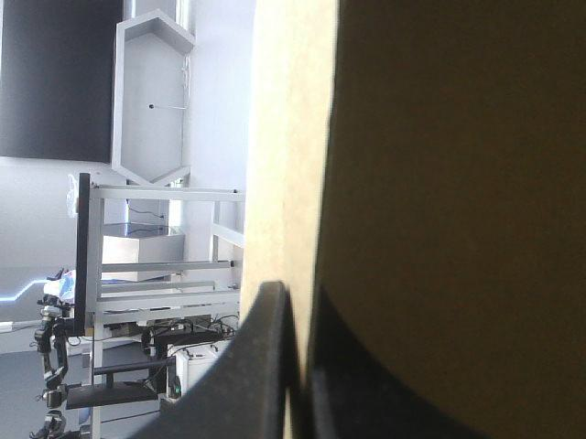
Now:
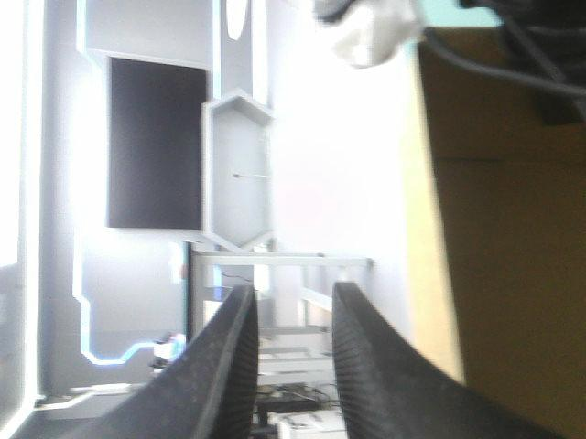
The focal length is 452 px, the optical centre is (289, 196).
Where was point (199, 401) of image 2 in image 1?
on the gripper
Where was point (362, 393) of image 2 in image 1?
on the gripper
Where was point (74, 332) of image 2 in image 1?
out of view
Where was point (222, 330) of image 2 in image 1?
on the gripper
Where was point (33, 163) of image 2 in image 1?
out of view
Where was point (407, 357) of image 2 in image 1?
on the gripper
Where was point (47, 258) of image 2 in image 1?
out of view
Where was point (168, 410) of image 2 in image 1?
on the gripper
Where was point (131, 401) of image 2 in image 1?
on the gripper
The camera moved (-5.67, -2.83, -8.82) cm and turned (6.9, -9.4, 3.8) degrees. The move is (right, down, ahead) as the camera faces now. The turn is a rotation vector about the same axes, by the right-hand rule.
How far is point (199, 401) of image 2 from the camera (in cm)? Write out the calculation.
In image 1: it moves with the camera, so can't triangulate
Depth: about 6.8 cm
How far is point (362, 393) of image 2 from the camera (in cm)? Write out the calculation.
In image 1: it moves with the camera, so can't triangulate
Depth: about 8.0 cm
